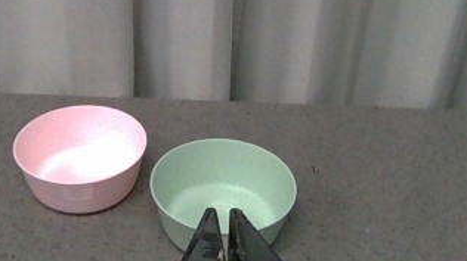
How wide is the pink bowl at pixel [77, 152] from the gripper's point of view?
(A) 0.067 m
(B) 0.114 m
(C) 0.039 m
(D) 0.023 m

B

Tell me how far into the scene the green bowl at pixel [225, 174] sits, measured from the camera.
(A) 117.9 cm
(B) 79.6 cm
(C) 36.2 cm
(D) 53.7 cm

D

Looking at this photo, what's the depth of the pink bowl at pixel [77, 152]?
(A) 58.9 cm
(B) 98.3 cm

A

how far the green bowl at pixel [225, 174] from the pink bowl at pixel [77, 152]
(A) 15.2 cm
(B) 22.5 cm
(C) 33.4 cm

A

